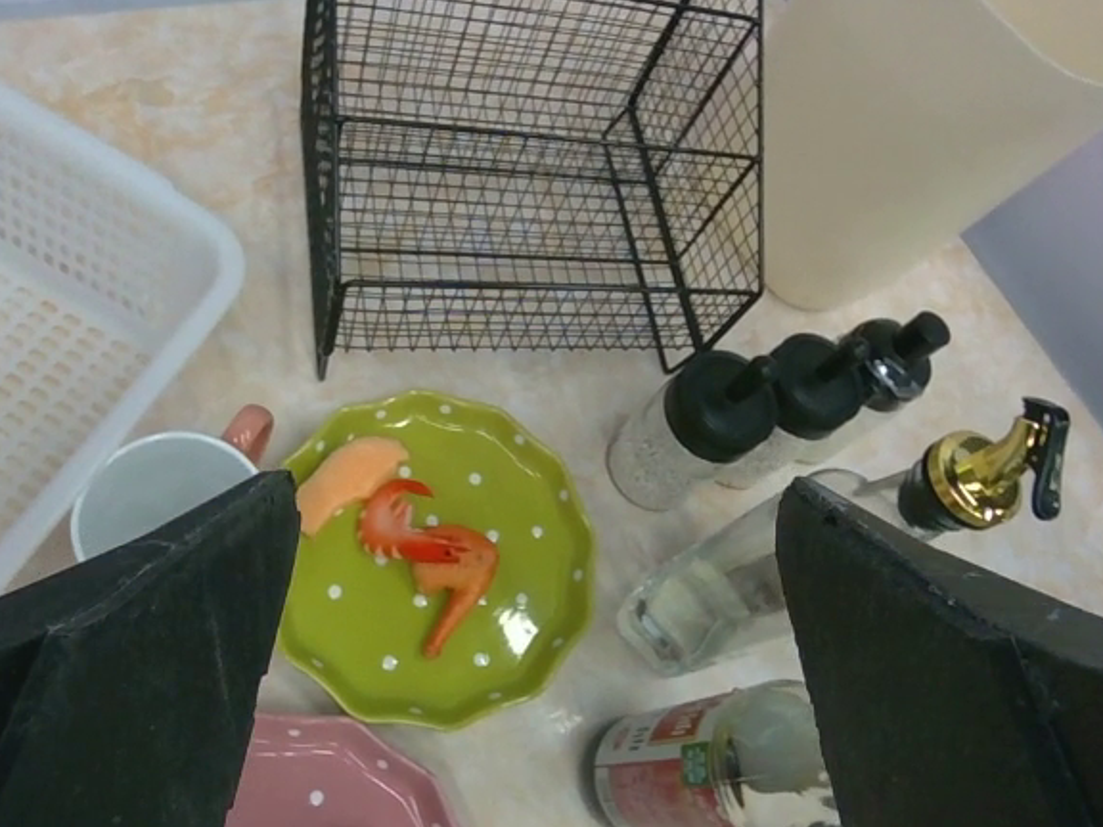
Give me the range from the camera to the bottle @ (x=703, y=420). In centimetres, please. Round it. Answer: Approx. 46 cm
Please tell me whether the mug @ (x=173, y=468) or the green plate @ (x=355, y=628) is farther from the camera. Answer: The green plate
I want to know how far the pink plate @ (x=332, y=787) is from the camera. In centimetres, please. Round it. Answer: Approx. 41 cm
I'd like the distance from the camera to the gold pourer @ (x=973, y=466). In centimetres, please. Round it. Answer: Approx. 29 cm
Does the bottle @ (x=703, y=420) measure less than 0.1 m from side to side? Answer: Yes
